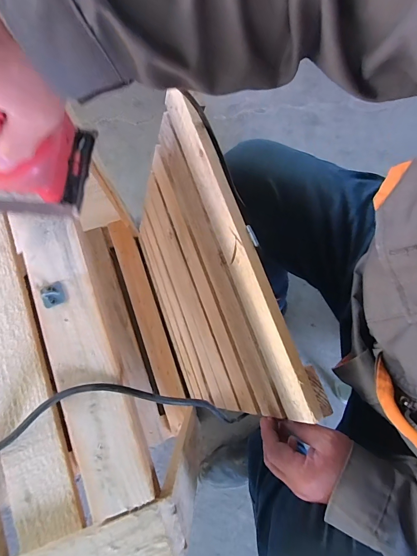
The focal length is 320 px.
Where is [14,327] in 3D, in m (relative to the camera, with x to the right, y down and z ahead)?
(-0.212, 0.054, 0.357)

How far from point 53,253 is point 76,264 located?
0.030m

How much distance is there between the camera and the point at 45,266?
35.6cm

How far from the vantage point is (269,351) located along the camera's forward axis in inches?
15.59

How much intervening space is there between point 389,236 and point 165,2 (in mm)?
243

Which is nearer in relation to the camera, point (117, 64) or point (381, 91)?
point (117, 64)

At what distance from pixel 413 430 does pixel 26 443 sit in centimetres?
35.8

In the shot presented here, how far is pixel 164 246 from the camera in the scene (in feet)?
2.261

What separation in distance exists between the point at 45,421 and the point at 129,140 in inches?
35.58

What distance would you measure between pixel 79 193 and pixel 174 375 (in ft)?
2.005

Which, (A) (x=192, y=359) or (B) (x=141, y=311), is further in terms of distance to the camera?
(B) (x=141, y=311)

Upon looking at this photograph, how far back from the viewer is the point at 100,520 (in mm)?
312

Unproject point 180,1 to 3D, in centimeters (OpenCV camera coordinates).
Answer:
(-2.1, -20.9, 24.1)

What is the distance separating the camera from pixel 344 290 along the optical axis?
498mm

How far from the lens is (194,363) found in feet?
2.388

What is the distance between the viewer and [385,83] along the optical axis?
0.947ft

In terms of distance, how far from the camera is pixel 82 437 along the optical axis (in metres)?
0.323

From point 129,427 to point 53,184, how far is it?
0.258 metres

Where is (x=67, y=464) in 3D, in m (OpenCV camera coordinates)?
(-0.143, 0.191, 0.330)

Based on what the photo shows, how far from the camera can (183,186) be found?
513mm

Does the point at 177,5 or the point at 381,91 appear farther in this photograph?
the point at 381,91

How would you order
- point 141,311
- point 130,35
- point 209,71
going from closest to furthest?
point 130,35, point 209,71, point 141,311

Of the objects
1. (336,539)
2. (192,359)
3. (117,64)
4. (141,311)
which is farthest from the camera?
(141,311)
